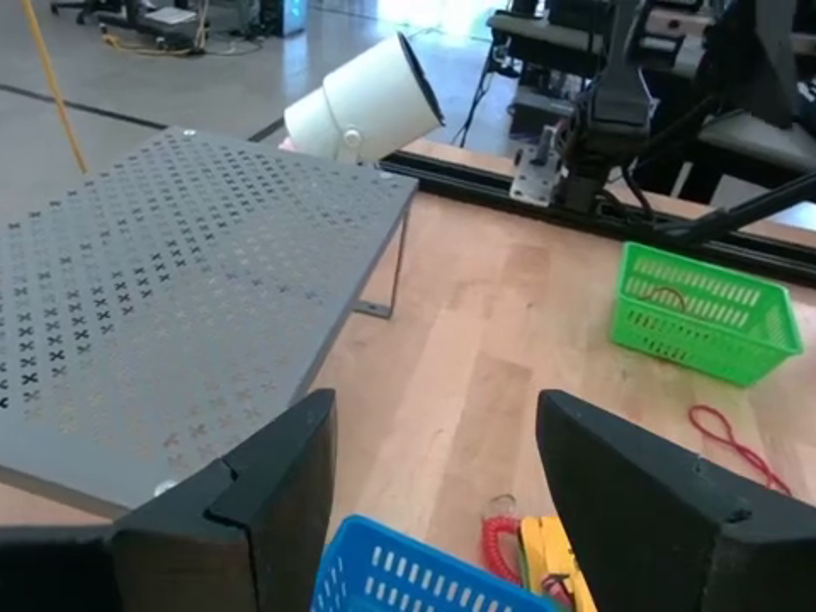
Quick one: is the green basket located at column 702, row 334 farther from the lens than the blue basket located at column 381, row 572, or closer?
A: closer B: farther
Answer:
B
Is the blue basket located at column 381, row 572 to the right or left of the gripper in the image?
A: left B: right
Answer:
A
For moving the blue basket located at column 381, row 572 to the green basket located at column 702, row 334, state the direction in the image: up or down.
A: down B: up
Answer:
B
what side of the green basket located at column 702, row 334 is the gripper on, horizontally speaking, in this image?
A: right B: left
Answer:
B
